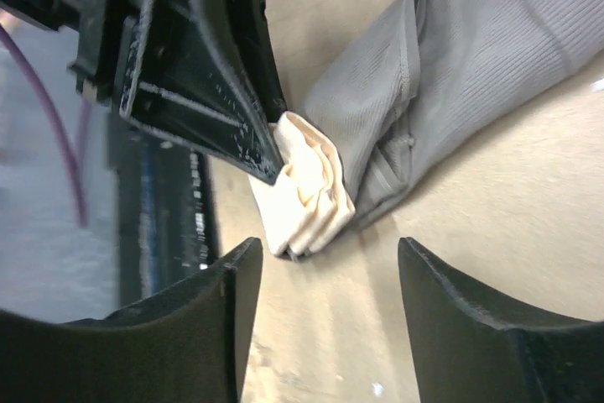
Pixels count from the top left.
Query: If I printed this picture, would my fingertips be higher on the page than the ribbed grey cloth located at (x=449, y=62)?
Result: no
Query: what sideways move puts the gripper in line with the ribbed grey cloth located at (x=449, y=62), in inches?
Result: right by 2.1 inches
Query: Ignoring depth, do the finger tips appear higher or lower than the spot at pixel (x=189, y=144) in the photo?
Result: lower
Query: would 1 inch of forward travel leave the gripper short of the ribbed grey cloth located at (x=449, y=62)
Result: yes
